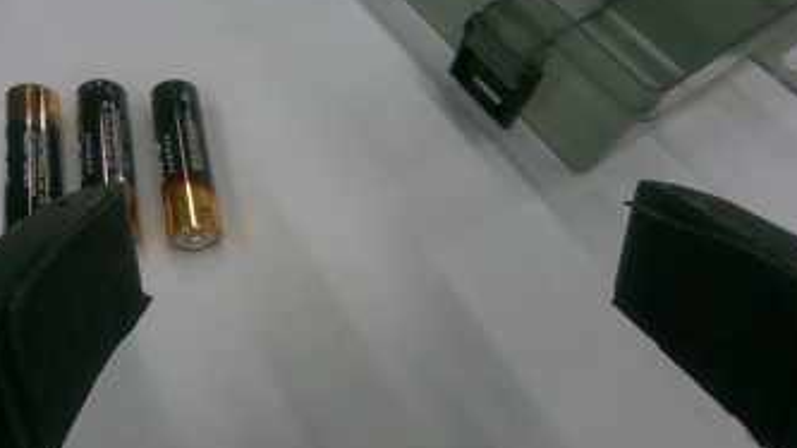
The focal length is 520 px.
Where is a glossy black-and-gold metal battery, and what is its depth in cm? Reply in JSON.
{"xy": [190, 207], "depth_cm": 13.6}
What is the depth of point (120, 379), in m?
0.126
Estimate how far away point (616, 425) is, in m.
0.127
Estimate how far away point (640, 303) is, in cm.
8.5
